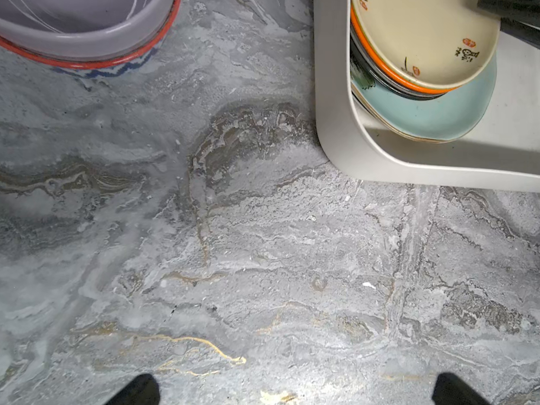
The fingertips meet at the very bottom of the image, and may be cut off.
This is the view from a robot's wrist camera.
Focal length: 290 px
If I wanted my jaws lined up with the teal plate at (439, 120), how far would I slide sideways in centimetres? Round it.
14 cm right
What would it take, sideways and vertically, for the arm to point at the pale yellow plate at (427, 30) in centimetres? Round it.
12 cm right, then 12 cm up
Determine the vertical component, in the gripper camera image, of the teal plate at (439, 120)'s offset from the gripper's pointing line. In centimetres, please. Round it.
5 cm up
